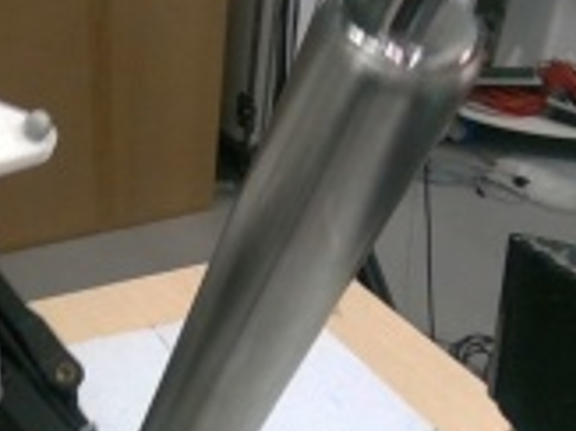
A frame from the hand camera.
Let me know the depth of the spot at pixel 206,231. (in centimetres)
219.6 cm
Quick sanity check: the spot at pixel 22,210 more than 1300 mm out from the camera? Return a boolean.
True
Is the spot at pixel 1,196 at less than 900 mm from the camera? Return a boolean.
False
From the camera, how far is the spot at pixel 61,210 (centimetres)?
198.8 cm
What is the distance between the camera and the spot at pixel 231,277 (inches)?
3.5 in
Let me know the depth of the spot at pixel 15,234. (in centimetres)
193.4 cm
